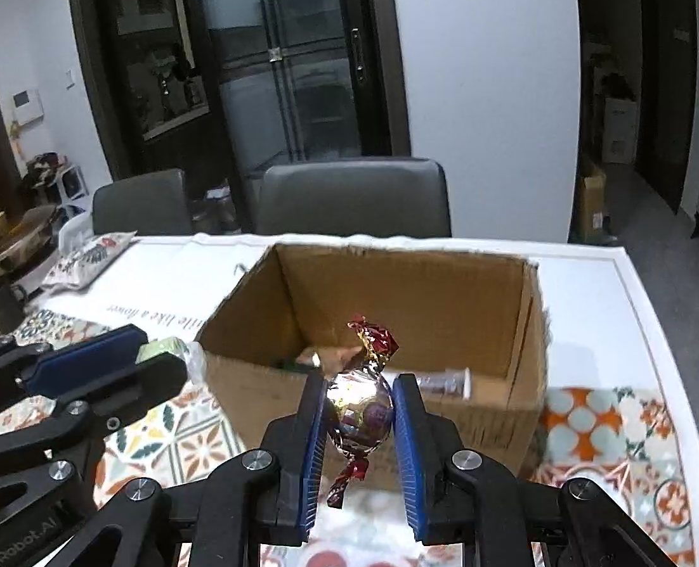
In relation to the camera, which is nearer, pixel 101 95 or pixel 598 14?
pixel 101 95

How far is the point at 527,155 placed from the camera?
1195 mm

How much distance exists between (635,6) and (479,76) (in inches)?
101.23

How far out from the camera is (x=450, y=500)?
0.068m

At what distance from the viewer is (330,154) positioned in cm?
153.7

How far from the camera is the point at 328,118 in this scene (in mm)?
1439

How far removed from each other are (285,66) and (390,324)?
1357 mm

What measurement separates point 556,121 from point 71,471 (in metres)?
1.398

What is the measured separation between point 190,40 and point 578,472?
391.1cm

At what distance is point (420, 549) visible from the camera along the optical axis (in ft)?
0.823

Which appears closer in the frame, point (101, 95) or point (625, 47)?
point (101, 95)

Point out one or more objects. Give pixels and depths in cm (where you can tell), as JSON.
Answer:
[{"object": "open cardboard box", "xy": [529, 326]}, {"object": "foil candy", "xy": [361, 402], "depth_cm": 10.6}]

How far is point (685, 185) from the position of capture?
179.5 centimetres

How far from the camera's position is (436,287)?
329mm

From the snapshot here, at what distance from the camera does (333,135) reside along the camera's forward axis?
1.480 metres

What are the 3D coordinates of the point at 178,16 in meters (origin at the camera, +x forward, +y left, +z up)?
(2.611, 1.526, 2.348)

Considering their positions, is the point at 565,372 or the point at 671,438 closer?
the point at 671,438

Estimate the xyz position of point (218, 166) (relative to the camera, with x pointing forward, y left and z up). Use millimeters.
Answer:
(2631, 950, 840)
